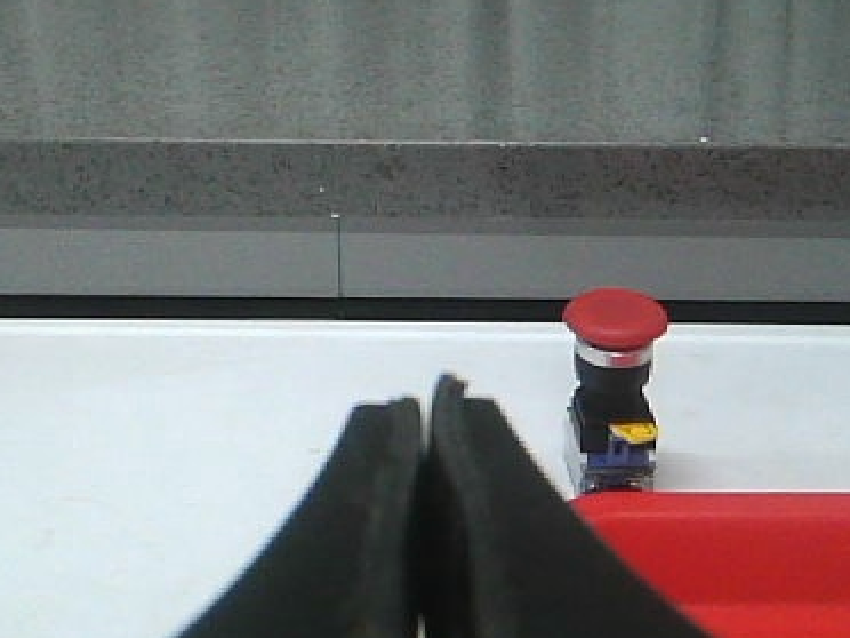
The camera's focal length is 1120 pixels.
Operator: The red button: how wide? In millimetres, please.
Robot: 38 millimeters
Operator: Checking: how far is the red button from my camera right now? In millimetres, please.
Robot: 417 millimeters
